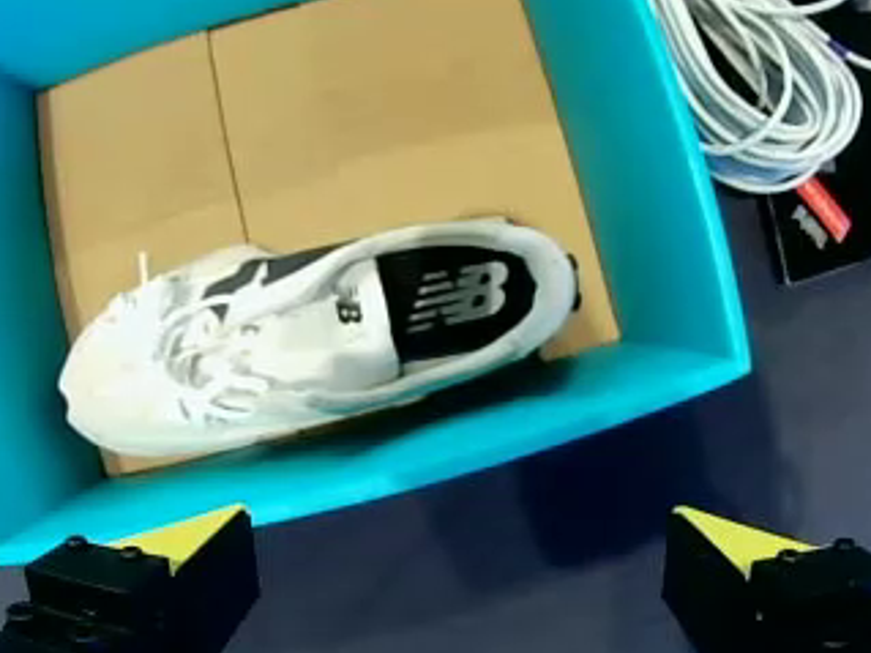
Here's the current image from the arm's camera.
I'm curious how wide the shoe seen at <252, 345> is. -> 7.7 cm
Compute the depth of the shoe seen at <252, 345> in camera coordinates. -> 25.0 cm
